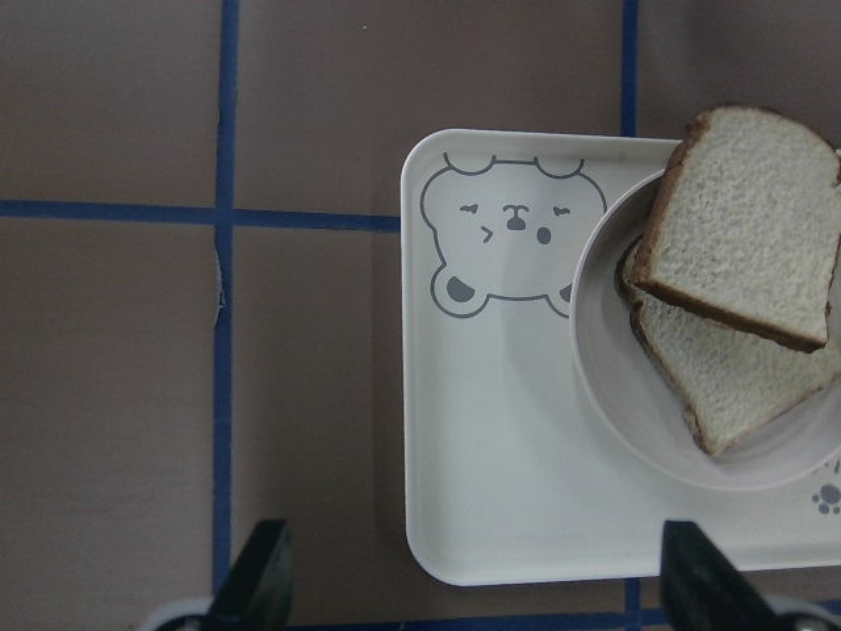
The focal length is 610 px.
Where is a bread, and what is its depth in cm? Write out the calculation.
Pixel: (740, 242)
Opposite edges: (722, 321), (793, 121)
Apparent size = √((793 − 722)² + (321 − 121)²) = 212 px
Physical size ≈ 11.4 cm
Depth = focal length × physical size / apparent size = 610 × 11.4 / 212 = 32.8 cm
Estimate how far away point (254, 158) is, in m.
0.360
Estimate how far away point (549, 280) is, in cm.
37.3
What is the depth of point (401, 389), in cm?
36.0
